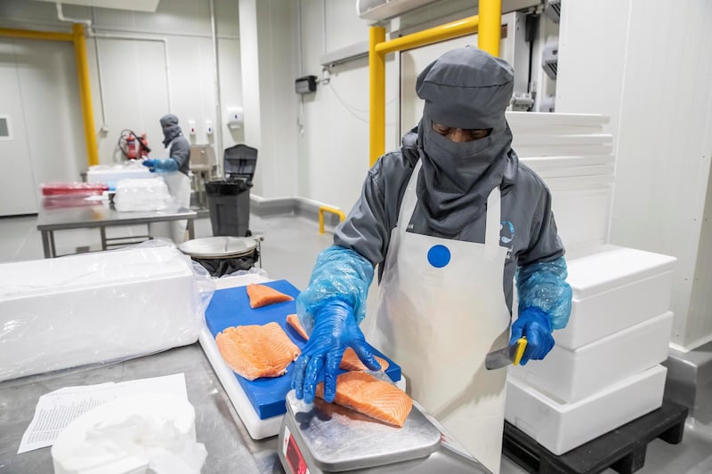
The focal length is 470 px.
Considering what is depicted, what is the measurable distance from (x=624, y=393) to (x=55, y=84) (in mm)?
8494

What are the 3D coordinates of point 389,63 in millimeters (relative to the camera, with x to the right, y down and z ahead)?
(342, -1779, 4836)

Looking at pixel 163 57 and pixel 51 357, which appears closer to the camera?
pixel 51 357

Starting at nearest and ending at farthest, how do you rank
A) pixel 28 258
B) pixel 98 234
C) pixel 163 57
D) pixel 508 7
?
pixel 508 7, pixel 28 258, pixel 98 234, pixel 163 57

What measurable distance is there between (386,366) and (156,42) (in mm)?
8043

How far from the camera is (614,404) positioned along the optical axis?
1.88m

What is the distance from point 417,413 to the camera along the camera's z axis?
899 millimetres

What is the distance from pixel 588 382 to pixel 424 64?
304cm

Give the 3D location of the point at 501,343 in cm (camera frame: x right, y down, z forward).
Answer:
(44, 32, 142)

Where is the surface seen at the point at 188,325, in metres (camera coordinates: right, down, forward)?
(-0.50, 0.26, 1.41)

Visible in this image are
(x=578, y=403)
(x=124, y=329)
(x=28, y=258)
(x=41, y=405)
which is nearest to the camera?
(x=41, y=405)

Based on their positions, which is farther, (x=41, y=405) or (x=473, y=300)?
(x=473, y=300)

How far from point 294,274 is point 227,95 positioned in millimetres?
4857

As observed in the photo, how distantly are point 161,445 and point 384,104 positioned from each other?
395cm

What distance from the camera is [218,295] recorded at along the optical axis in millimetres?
1646

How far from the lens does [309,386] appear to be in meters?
0.90

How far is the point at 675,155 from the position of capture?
2230 millimetres

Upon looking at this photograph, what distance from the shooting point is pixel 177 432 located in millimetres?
805

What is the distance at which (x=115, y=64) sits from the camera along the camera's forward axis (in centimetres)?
745

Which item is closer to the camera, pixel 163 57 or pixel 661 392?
pixel 661 392

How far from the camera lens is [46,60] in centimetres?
723

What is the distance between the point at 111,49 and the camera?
24.3ft

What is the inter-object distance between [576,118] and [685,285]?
39.7 inches
